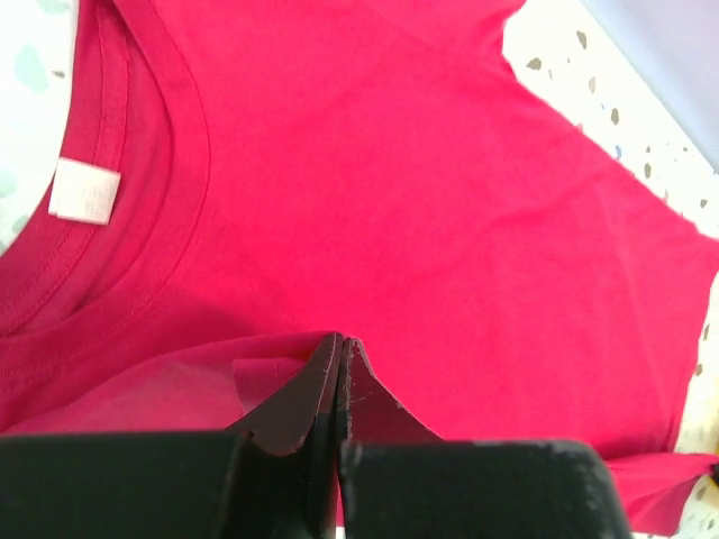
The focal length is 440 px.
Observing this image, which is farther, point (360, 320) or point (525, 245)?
point (525, 245)

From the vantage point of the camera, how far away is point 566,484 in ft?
0.103

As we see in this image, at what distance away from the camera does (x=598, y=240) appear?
15.32 inches

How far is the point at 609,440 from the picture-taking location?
414 mm

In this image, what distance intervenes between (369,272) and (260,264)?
7.2 cm

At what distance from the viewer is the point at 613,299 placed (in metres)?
0.404

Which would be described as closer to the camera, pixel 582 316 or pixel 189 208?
pixel 189 208

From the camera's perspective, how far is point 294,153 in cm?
26.3

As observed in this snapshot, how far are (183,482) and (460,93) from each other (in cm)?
33.0

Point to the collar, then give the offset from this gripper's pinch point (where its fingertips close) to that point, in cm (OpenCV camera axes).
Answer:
(124, 203), offset (-11.4, -5.9, 7.0)

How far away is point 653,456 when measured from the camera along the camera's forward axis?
0.415 m

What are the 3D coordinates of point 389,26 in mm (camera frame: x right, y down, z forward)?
(15, -163, 287)

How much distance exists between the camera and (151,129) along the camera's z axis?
224mm

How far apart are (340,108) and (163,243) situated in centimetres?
13.5

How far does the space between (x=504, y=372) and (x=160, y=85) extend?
0.304 meters

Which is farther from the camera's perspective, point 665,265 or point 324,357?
point 665,265

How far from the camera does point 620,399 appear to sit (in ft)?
1.372

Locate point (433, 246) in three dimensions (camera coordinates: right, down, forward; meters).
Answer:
(0.047, -0.019, 0.310)
